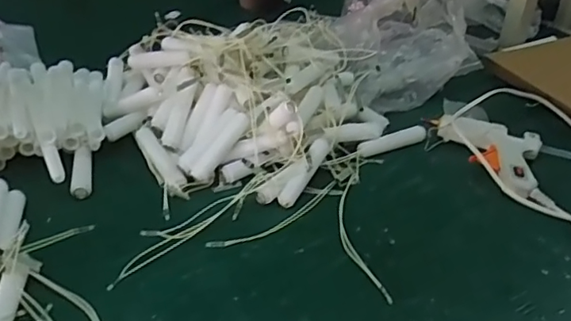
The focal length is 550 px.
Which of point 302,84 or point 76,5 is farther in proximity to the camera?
point 76,5

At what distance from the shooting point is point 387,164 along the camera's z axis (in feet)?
2.114

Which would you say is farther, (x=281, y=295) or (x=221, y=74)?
(x=221, y=74)

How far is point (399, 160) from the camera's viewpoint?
651 millimetres

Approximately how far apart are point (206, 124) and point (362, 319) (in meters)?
0.291

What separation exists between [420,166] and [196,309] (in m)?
0.319

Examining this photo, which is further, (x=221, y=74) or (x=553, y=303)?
(x=221, y=74)

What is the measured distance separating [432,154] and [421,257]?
187 mm

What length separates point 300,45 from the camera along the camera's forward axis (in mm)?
683

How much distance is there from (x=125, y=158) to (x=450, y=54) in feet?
1.468

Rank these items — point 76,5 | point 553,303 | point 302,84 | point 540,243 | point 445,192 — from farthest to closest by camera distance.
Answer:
1. point 76,5
2. point 302,84
3. point 445,192
4. point 540,243
5. point 553,303

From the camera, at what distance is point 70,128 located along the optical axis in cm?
62.2

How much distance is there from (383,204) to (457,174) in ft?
0.357

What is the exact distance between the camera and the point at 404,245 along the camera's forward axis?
532mm

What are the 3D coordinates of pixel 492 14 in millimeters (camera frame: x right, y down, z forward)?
(361, -255, 949)

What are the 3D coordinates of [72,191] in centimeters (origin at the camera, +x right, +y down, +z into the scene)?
(-22.1, 3.2, 58.3)

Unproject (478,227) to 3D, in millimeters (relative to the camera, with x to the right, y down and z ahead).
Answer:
(195, 68, 548)

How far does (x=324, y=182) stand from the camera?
608mm

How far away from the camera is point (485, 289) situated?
1.566 feet

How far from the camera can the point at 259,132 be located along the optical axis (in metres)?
0.602

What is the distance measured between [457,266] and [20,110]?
488mm

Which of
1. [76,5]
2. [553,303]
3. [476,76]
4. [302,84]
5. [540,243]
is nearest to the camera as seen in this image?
[553,303]

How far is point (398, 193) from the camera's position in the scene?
603 mm
